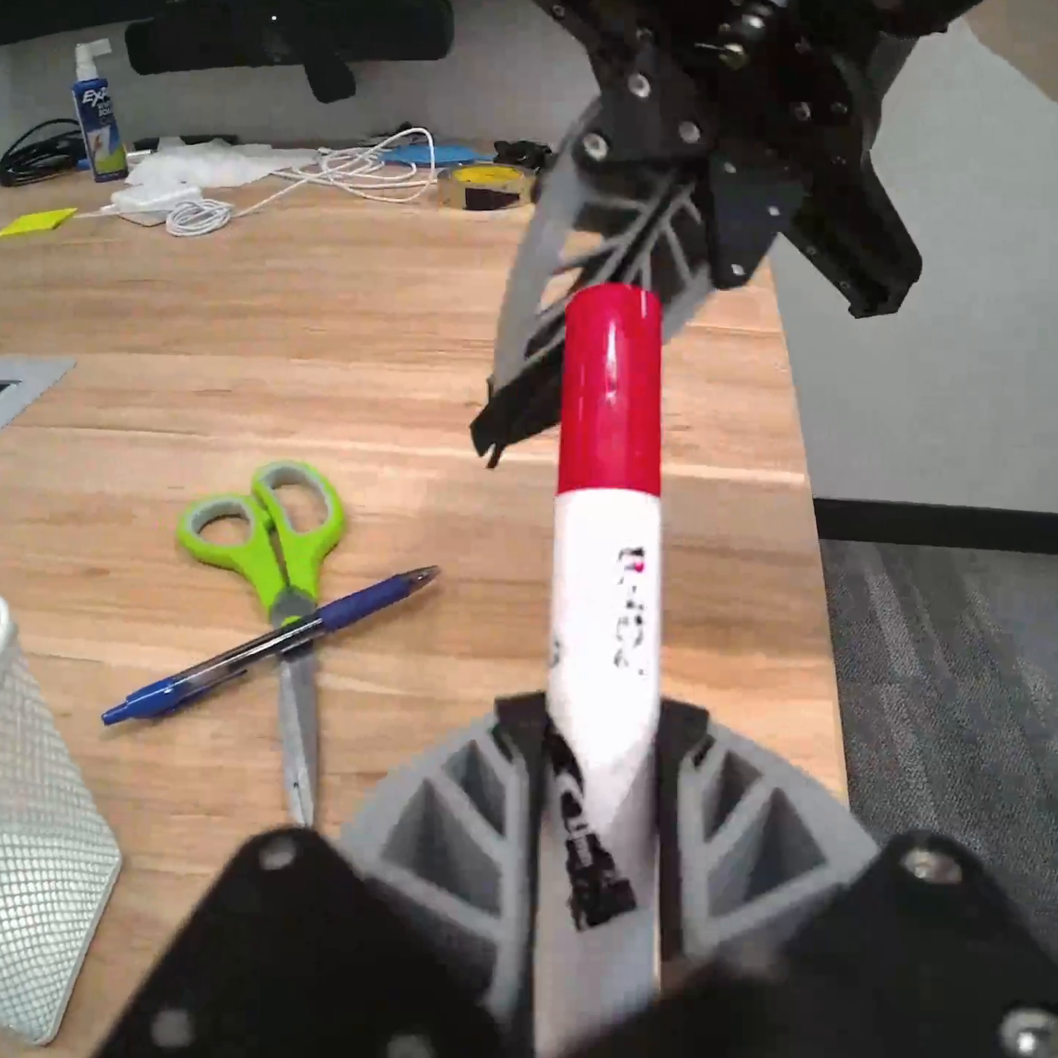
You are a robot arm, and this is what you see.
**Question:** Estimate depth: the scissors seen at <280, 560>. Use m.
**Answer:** Estimated at 0.327 m.

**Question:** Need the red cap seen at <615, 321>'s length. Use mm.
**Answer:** Best guess, 36 mm.

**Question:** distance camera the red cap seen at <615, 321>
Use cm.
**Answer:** Around 12.0 cm.

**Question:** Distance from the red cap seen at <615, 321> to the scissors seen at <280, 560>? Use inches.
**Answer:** Roughly 10.4 in.

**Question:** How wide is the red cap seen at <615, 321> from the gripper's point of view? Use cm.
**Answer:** Around 1.6 cm, I'd say.

